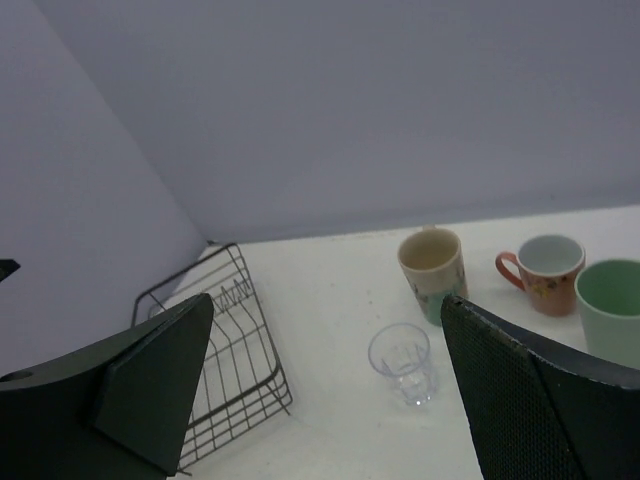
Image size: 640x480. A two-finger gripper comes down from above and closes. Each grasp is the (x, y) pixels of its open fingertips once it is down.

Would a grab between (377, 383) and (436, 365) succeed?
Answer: Yes

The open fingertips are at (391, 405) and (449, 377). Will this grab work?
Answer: No

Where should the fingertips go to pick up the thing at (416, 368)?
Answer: [[381, 386], [436, 357]]

